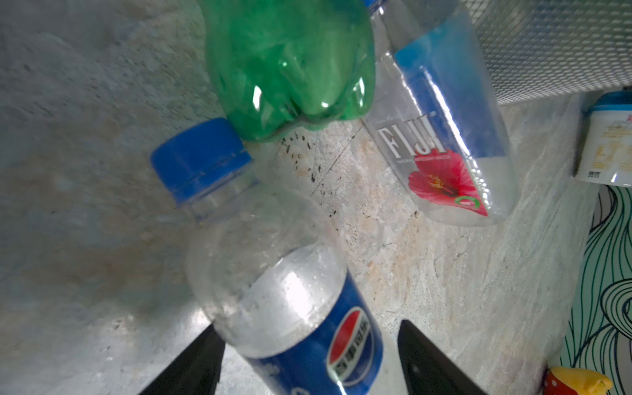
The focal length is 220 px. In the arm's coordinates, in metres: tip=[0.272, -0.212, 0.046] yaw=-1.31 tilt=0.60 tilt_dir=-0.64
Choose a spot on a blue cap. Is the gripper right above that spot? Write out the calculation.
Blue cap: pixel (196, 158)
Going straight down, the gripper lands at: (309, 331)
Gap right in the picture ≈ -0.039 m
Gap up in the picture ≈ 0.066 m
Picture right, in the arm's axes = (cos(yaw), sin(yaw)) = (cos(-1.31), sin(-1.31)) = (0.258, -0.966)
Picture up, in the arm's axes = (-sin(yaw), cos(yaw)) = (0.966, 0.258)
Move = gap right * picture right + gap up * picture up = -0.039 * (0.258, -0.966) + 0.066 * (0.966, 0.258) = (0.054, 0.055) m
New position = tip + move = (0.272, -0.212) + (0.054, 0.055) = (0.326, -0.157) m
Length of the move = sqrt(0.054^2 + 0.055^2) = 0.077 m
Lined up (within 0.02 m)? 0.077 >= 0.02, so no
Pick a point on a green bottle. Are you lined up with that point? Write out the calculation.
Green bottle: pixel (290, 77)
Going straight down, the gripper lands at: (309, 331)
Gap right in the picture ≈ -0.012 m
Gap up in the picture ≈ 0.089 m
Picture right, in the arm's axes = (cos(yaw), sin(yaw)) = (cos(-1.31), sin(-1.31)) = (0.258, -0.966)
Picture up, in the arm's axes = (-sin(yaw), cos(yaw)) = (0.966, 0.258)
Move = gap right * picture right + gap up * picture up = -0.012 * (0.258, -0.966) + 0.089 * (0.966, 0.258) = (0.083, 0.035) m
New position = tip + move = (0.272, -0.212) + (0.083, 0.035) = (0.355, -0.177) m
Length of the move = sqrt(0.083^2 + 0.035^2) = 0.090 m
Lined up (within 0.02 m)? 0.090 >= 0.02, so no
